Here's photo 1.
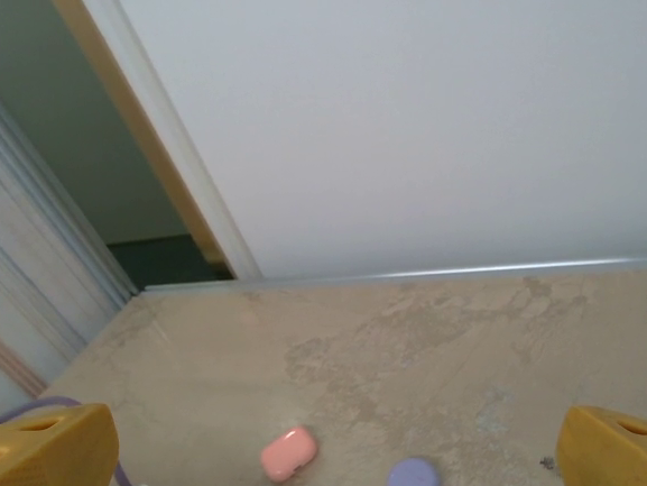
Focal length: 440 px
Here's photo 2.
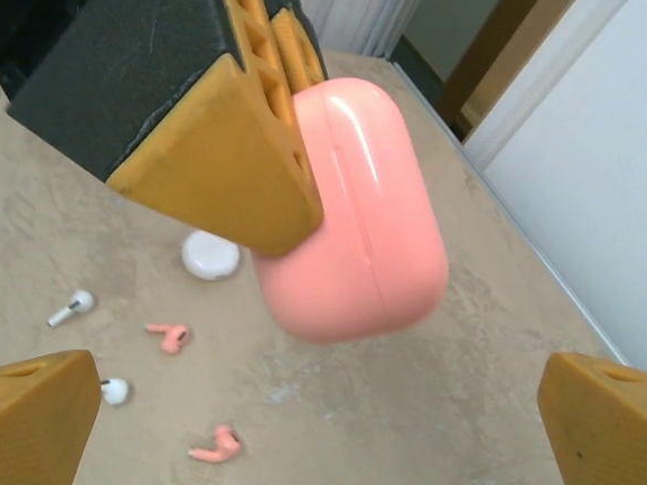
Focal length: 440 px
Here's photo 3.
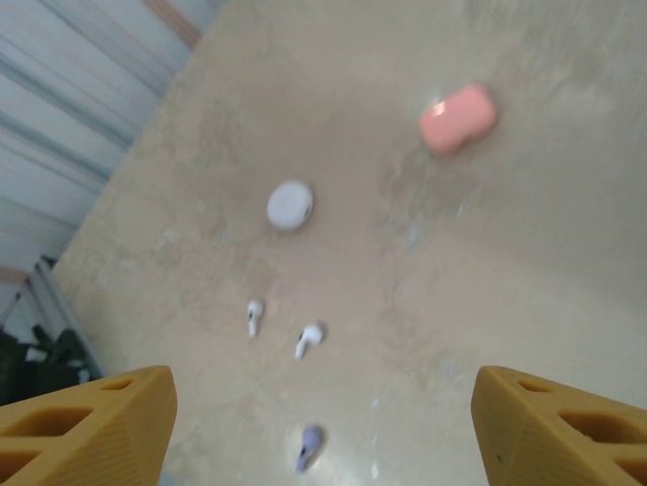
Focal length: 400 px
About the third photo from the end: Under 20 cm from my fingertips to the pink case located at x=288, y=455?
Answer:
no
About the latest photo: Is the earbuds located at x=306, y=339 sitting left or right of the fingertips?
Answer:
Left!
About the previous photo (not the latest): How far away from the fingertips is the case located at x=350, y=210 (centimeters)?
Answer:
Close to 3.5 cm.
